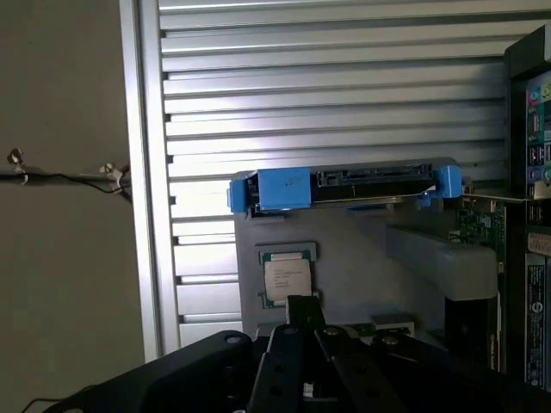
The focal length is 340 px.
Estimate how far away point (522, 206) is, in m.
0.308
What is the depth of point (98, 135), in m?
1.146
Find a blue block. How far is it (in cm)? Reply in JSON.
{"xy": [284, 187], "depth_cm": 16.7}
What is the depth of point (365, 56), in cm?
31.9
